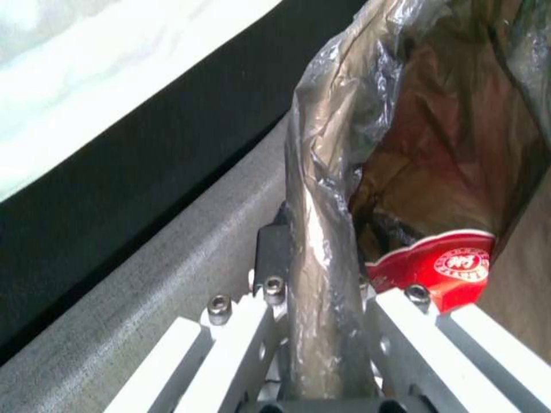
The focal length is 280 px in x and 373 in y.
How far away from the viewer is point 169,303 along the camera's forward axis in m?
0.229

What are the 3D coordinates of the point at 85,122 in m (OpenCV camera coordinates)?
(-0.077, -0.026, 0.114)

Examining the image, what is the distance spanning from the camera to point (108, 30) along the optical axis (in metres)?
0.104

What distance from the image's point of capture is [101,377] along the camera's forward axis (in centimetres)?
19.6

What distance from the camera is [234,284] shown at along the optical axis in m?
0.300

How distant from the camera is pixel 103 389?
195 millimetres

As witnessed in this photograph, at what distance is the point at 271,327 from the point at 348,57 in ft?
0.264

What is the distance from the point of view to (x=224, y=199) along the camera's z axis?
27.9cm

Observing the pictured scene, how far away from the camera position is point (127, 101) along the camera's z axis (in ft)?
0.407

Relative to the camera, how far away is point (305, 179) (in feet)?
0.338

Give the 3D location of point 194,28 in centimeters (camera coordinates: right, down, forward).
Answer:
(-3.8, -6.3, 13.2)

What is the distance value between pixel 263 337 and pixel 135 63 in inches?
3.86

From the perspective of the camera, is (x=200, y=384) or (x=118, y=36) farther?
(x=118, y=36)

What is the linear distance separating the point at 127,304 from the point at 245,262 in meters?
0.121

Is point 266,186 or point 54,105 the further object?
point 266,186

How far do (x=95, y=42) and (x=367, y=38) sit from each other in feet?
0.332

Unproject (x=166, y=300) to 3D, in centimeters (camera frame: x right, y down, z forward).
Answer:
(-8.8, 5.5, 22.7)

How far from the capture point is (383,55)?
0.359 ft

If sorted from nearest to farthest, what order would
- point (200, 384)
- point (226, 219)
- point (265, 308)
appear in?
point (200, 384), point (265, 308), point (226, 219)

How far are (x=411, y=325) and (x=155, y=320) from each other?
0.197 metres

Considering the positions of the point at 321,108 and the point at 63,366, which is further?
the point at 63,366

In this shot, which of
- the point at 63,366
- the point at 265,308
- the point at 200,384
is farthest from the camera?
the point at 63,366

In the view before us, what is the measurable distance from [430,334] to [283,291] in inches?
1.89
